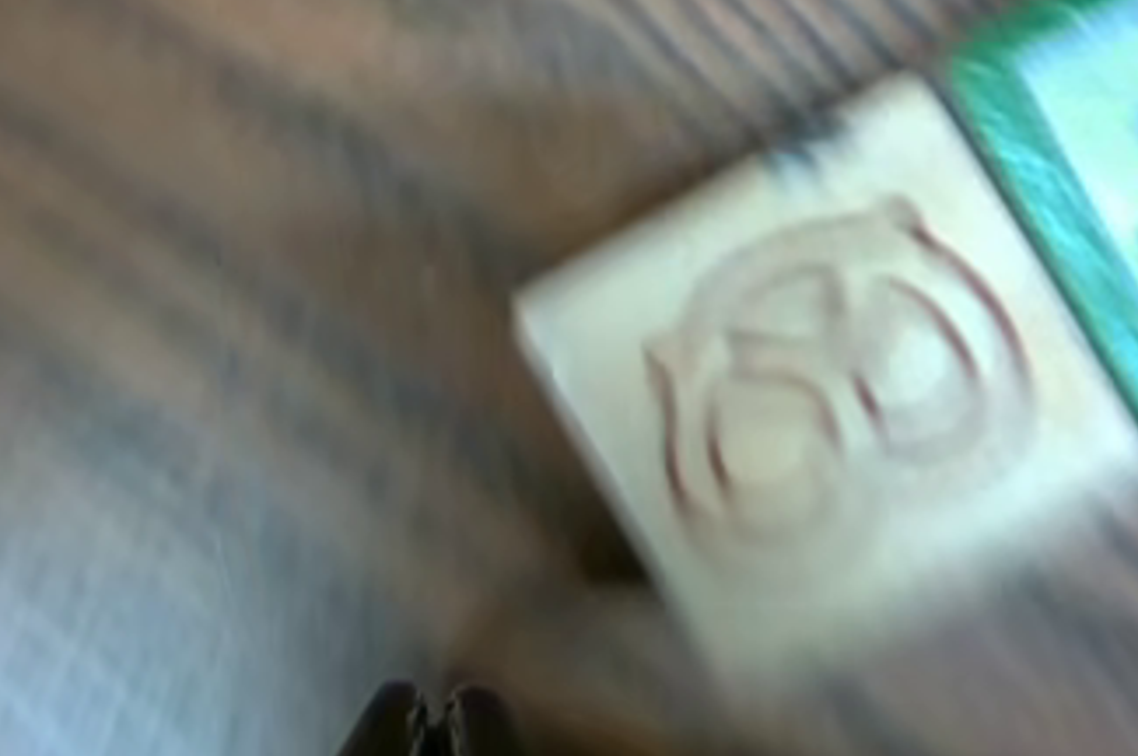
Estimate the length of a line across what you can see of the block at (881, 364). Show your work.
True size ≈ 3.1 cm
Opposite edges: (620, 516), (1041, 273)
Apparent size = √((1041 - 620)² + (516 - 273)²) = 486 px
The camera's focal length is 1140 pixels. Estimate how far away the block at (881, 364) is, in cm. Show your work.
Distance = focal length · true size / apparent size = 1140 · 3.1 / 486 = 7.3 cm
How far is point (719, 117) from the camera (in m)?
0.10
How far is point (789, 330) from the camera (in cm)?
7.2
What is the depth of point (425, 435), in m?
0.10
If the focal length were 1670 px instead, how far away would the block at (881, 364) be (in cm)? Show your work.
Distance = focal length · true size / apparent size = 1670 · 3.1 / 486 = 10.7 cm
